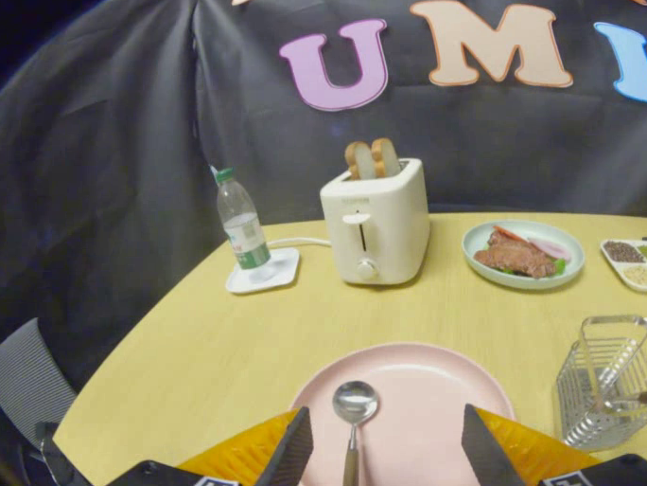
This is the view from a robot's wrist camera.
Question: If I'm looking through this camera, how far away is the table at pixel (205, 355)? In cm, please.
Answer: 40.6 centimeters

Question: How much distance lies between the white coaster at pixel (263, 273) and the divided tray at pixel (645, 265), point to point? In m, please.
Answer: 0.688 meters

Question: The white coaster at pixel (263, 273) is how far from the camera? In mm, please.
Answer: 572 millimeters

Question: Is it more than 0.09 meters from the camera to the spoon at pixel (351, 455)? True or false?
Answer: true

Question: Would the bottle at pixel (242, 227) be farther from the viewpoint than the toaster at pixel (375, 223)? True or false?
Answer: true

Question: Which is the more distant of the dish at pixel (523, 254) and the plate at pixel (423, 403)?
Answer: the dish

